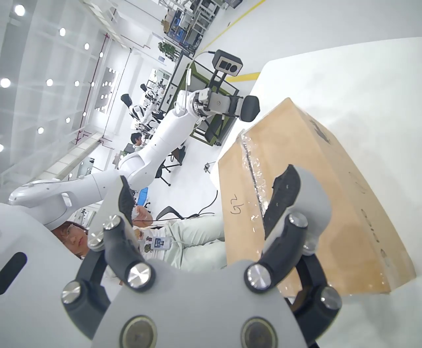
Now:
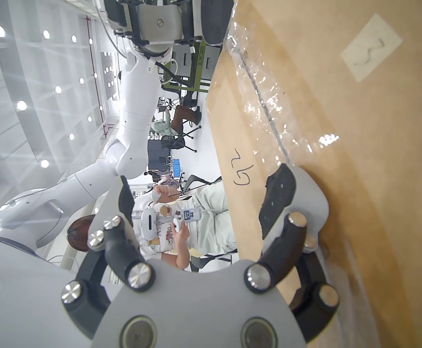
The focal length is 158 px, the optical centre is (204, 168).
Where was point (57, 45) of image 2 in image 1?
[68, 45]
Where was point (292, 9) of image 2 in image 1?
[273, 154]
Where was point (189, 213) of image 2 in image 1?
[159, 241]
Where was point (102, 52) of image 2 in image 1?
[108, 67]
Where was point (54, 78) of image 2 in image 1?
[50, 71]
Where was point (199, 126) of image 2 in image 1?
[180, 164]
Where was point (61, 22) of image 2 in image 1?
[81, 29]
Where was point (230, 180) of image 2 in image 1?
[228, 210]
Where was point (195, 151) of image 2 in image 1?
[169, 184]
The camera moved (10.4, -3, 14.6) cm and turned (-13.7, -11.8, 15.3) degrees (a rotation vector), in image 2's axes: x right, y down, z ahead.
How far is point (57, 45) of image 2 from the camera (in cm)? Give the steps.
Match in image 1: (68, 45)
Lens distortion: too large to triangulate
Depth by eye ≈ 413.6 cm
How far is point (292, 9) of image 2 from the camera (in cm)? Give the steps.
Match in image 1: (273, 154)
Lens distortion: too large to triangulate
Depth by eye ≈ 8.3 cm
